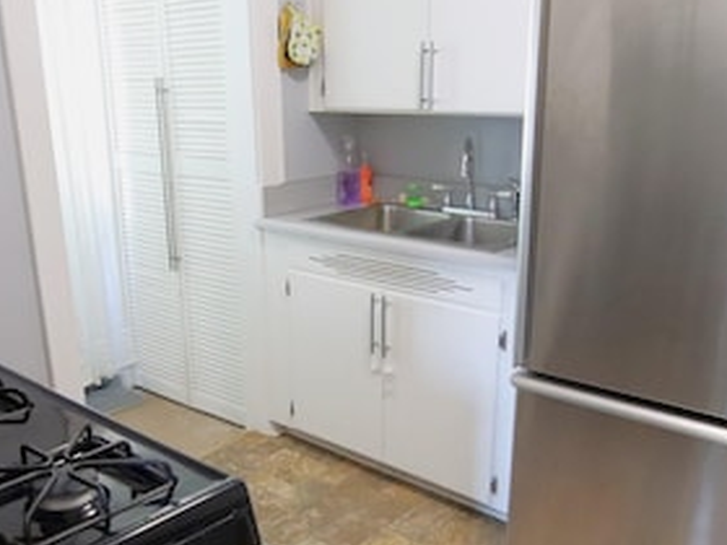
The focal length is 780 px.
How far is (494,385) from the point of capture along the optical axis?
2.37m

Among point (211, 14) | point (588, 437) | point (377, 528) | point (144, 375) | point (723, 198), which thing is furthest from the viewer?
point (144, 375)

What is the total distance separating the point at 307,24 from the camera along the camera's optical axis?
2925mm

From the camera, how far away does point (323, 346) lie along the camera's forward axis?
285 cm

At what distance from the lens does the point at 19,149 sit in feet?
7.26

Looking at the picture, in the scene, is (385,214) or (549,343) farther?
(385,214)

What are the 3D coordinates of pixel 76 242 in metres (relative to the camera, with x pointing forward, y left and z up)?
(3.58, 1.32, 0.13)

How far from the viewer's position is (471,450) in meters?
2.47

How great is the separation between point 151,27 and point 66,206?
2.99 feet

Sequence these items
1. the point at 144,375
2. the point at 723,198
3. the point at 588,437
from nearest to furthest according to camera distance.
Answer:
the point at 723,198 < the point at 588,437 < the point at 144,375

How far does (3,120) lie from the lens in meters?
2.18

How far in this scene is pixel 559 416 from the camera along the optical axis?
194cm

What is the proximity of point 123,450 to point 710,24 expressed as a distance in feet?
4.40

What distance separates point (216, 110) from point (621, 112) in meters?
1.74

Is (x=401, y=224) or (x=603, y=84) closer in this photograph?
(x=603, y=84)

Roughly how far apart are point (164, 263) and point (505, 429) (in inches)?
68.8

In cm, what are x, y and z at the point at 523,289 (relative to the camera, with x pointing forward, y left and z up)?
(194, -39, -5)

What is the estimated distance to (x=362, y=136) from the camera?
3.26 meters

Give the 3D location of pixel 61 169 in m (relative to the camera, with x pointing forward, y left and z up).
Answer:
(3.48, 1.34, 0.44)

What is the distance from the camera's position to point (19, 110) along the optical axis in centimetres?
220

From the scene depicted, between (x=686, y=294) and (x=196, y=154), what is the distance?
6.77 feet

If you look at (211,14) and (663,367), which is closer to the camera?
(663,367)

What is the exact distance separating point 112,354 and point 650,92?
2834 mm
